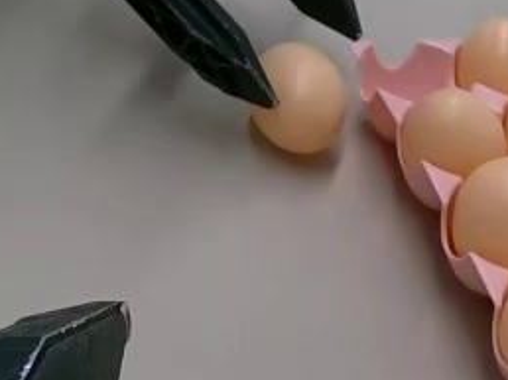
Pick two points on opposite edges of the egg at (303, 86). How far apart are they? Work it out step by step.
Physical span: about 4.5 cm
Edge pixels: (292, 153), (310, 47)
Span in pixels = sqrt((310 - 292)^2 + (153 - 47)^2) = 108 px
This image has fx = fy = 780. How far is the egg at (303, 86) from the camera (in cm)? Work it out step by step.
Depth = focal length * physical span / span in pixels = 780 * 4.5 / 108 = 32.5 cm
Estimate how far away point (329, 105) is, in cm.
30.4
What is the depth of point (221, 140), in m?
0.32
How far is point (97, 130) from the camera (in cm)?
30.3
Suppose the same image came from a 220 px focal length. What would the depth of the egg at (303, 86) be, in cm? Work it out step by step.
Depth = focal length * physical span / span in pixels = 220 * 4.5 / 108 = 9.2 cm
